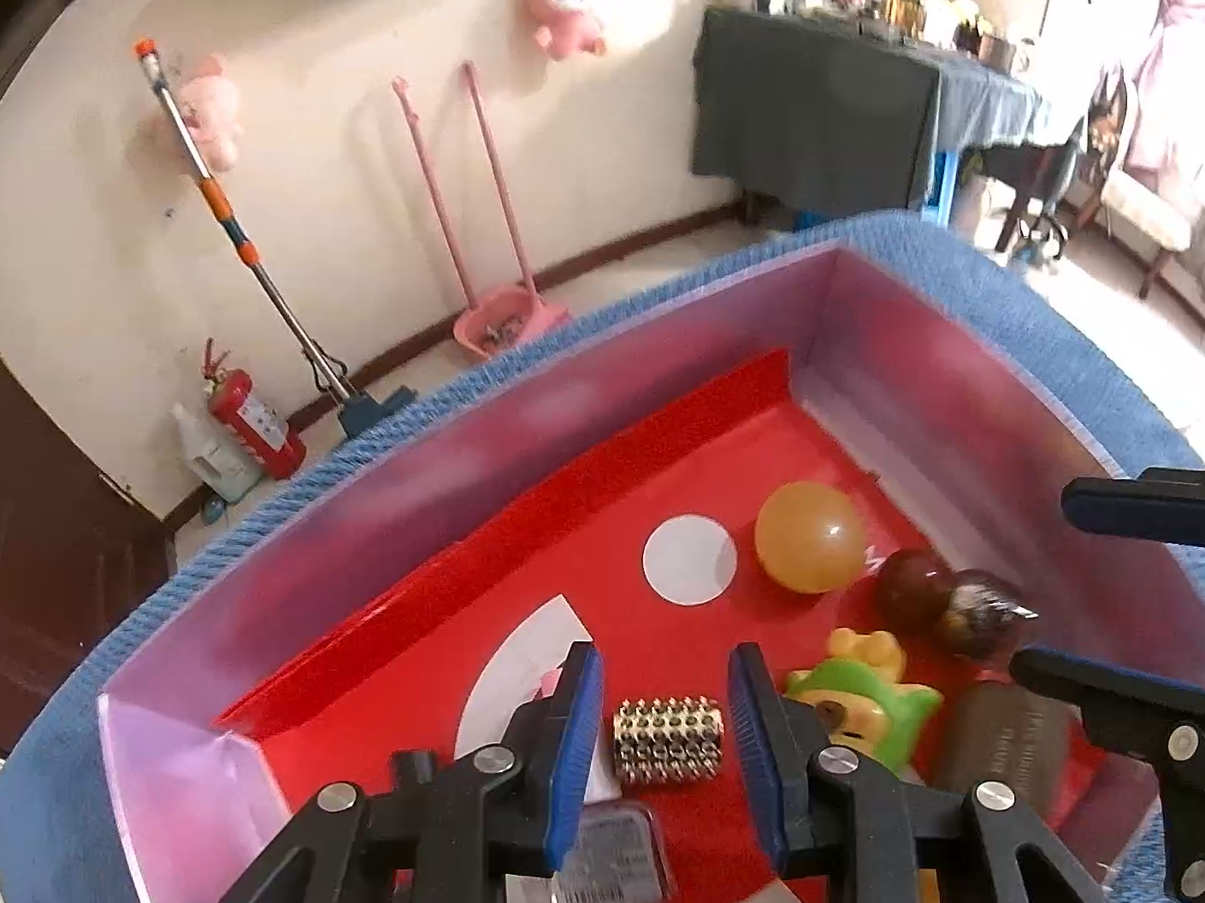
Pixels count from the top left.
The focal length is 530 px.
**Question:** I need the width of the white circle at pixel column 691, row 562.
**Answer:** 3.2cm

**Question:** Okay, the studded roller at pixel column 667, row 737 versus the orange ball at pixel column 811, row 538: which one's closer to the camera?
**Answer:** the studded roller

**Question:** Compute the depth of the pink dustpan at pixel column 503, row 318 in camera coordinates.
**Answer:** 119.5cm

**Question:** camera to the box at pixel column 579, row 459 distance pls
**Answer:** 16.6cm

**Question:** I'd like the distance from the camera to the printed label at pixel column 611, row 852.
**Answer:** 12.1cm

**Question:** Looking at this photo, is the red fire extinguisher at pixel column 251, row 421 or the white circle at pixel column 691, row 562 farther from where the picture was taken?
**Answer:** the red fire extinguisher

